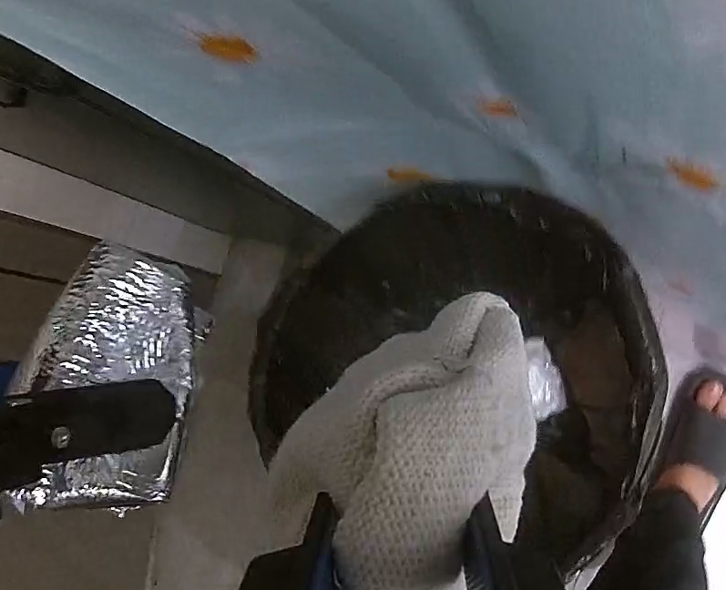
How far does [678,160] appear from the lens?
0.513 ft

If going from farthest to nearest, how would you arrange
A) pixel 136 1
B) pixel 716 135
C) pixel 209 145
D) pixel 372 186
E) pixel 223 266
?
pixel 223 266 > pixel 372 186 > pixel 209 145 > pixel 136 1 > pixel 716 135

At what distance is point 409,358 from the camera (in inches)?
4.81

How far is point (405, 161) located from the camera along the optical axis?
29.3 cm

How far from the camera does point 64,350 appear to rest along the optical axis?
14.7 cm

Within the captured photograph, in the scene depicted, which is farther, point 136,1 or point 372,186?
point 372,186

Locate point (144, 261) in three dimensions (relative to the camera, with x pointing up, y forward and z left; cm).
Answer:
(1.1, 15.8, 6.5)

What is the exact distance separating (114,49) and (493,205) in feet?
0.674

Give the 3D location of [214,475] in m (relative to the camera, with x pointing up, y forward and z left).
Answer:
(-0.333, 0.991, 0.284)

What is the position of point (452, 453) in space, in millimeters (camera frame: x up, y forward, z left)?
(-30, 101, -17)

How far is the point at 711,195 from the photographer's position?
0.165m

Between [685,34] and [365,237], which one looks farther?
[365,237]

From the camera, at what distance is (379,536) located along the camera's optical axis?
0.095 metres

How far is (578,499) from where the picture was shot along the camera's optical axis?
294mm

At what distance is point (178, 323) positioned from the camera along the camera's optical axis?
0.521 ft

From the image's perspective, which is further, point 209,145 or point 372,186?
point 372,186

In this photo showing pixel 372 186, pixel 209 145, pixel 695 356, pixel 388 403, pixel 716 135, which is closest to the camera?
pixel 388 403

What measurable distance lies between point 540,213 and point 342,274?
131 mm

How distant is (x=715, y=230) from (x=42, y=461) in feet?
0.789

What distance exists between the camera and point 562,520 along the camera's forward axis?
0.293m

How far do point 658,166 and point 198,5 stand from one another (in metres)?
0.161

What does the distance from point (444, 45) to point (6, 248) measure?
2.362ft
